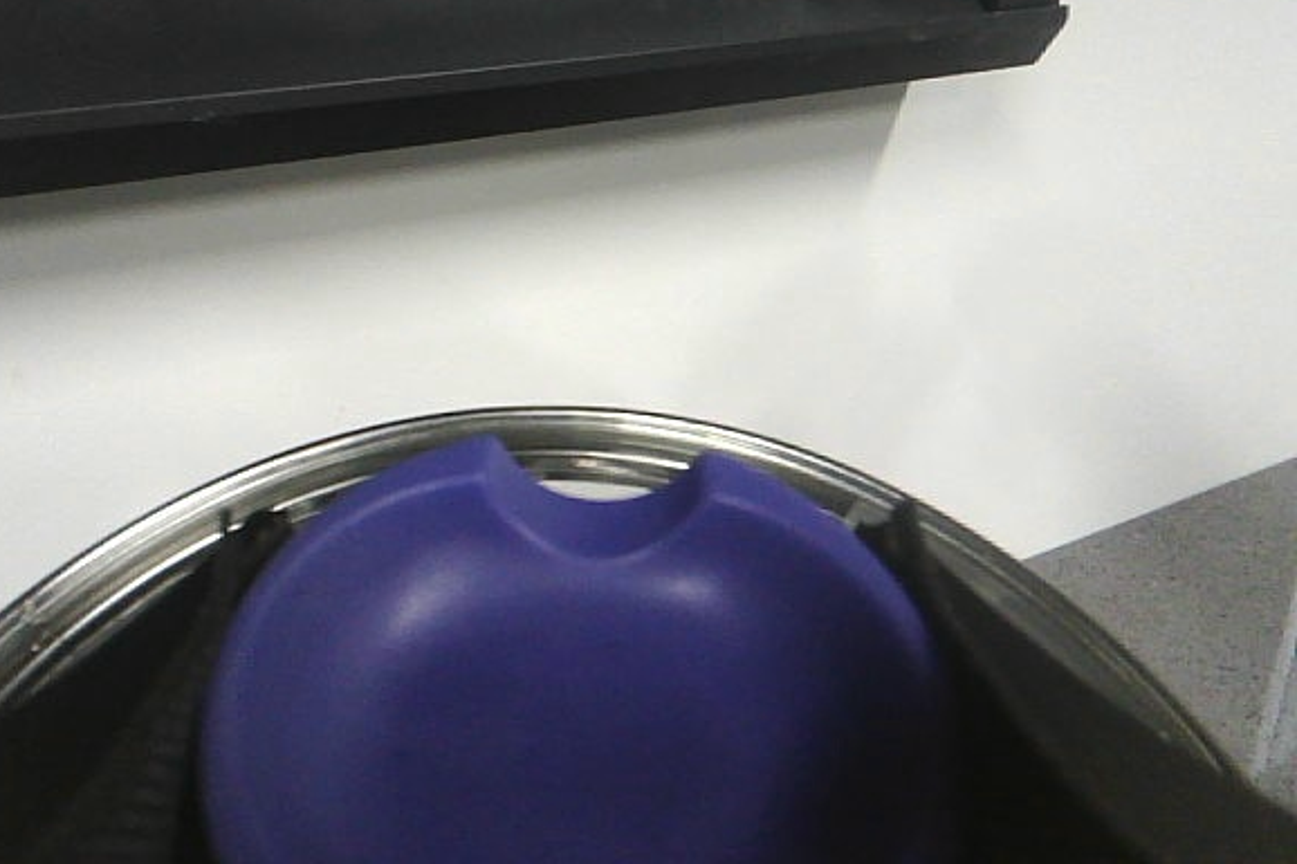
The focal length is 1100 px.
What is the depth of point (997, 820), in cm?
7.0
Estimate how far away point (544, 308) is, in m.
0.429
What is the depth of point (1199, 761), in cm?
6.5
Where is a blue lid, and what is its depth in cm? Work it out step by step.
Position in the image: (485, 667)
Edges: (225, 650), (934, 650)
Size in the image = 934 − 225 = 709 px
Actual size ≈ 5.0 cm
Depth = focal length × actual size / size in the image = 1100 × 5.0 / 709 = 7.8 cm
